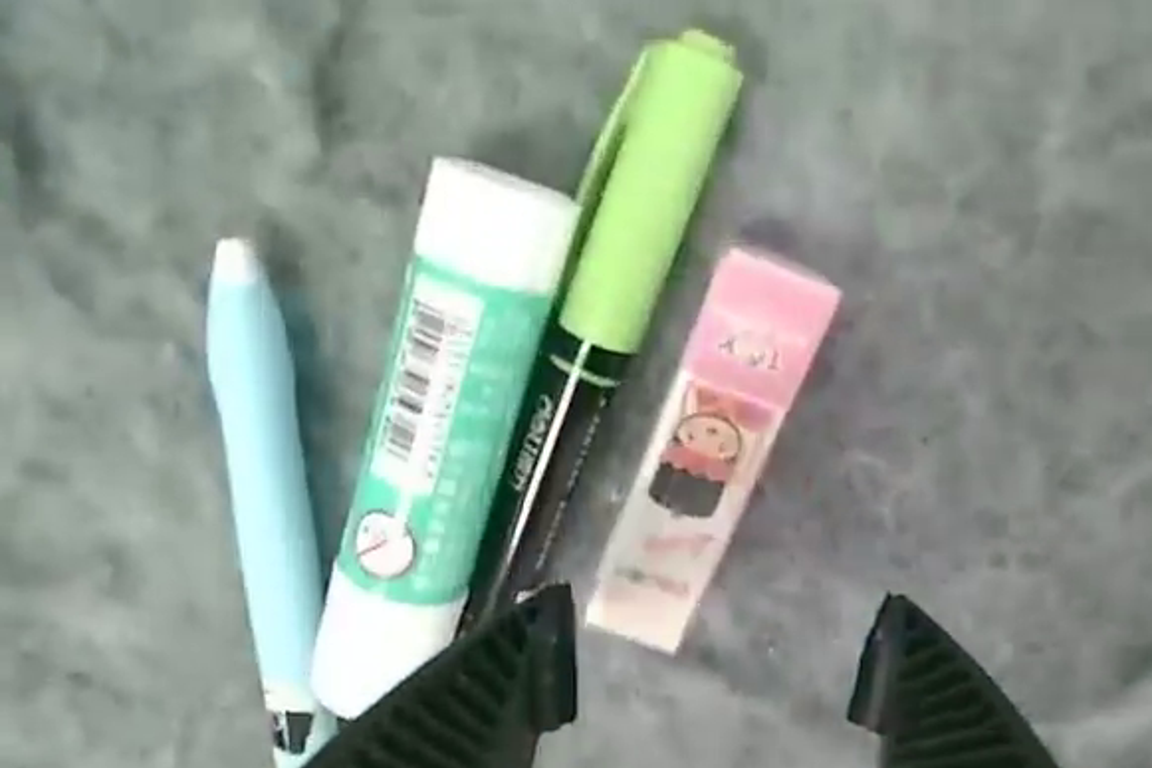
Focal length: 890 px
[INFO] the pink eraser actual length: 6.0 cm
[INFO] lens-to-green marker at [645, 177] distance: 11.5 cm
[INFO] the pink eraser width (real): 1.6 cm
